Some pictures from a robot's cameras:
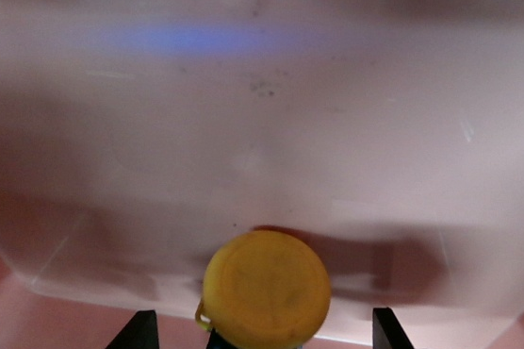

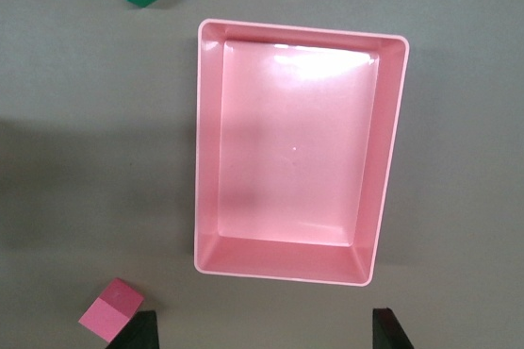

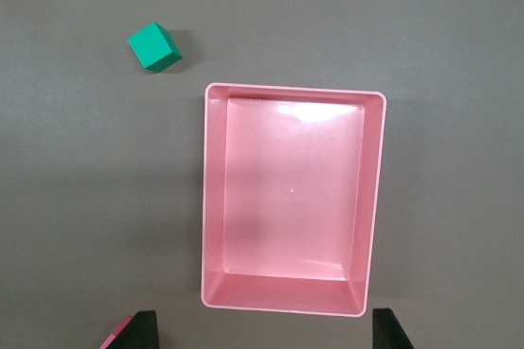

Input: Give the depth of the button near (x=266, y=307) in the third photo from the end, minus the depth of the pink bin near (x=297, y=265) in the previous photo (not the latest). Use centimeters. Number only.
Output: -42.6
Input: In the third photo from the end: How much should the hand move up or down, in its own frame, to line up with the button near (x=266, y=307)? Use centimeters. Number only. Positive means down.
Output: -2.9
